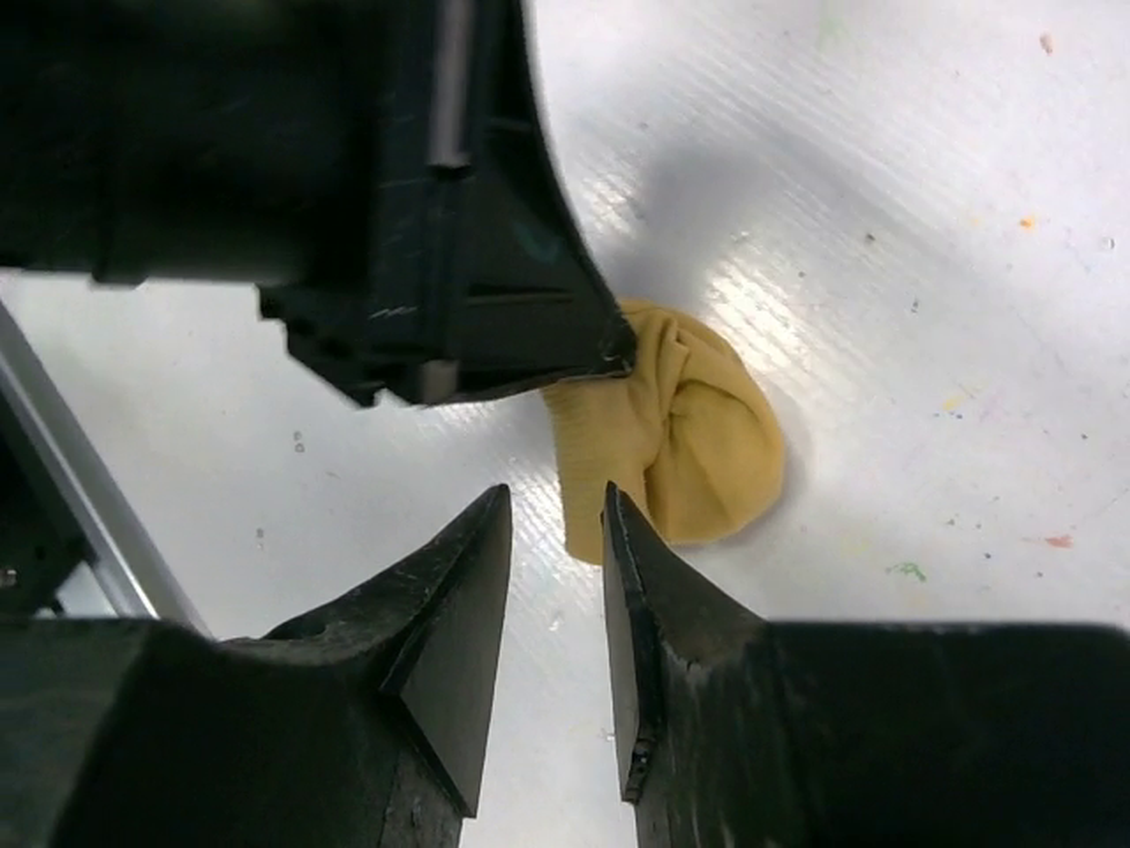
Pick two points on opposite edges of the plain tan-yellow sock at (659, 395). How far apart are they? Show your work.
True span ≈ 7.6 cm
Edge pixels: (645, 303), (681, 540)
Apparent span = √((681 − 645)² + (540 − 303)²) = 240 px
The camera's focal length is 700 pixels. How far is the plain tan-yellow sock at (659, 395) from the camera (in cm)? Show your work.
Distance = focal length × true span ÷ apparent span = 700 × 7.6 ÷ 240 = 22.2 cm
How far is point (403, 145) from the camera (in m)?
0.121
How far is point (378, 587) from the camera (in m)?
0.093
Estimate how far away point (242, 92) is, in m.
0.111
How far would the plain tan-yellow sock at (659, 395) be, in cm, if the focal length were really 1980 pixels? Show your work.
Distance = focal length × true span ÷ apparent span = 1980 × 7.6 ÷ 240 = 62.7 cm
